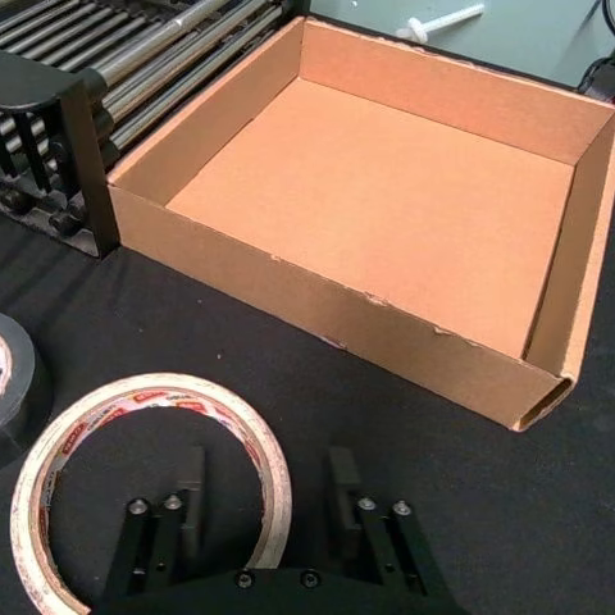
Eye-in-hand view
| estimated width of the brown box at (x=349, y=327) (cm) | 20.3 |
| the white tape at (x=94, y=442) range from camera (cm) | 19.1 |
| the brown box at (x=349, y=327) z distance from camera (cm) | 20.6 |
| estimated 3D distance, the brown box at (x=349, y=327) to the white tape at (x=94, y=442) (cm) | 10.9 |
